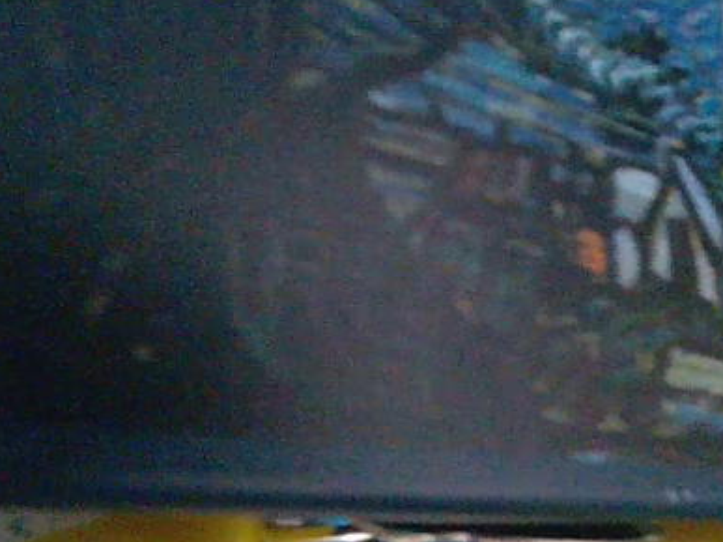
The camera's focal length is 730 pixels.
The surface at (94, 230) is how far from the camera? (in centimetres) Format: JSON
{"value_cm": 3.1}
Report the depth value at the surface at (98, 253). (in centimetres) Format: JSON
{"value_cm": 3.1}
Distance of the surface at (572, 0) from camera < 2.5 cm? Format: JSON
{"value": false}
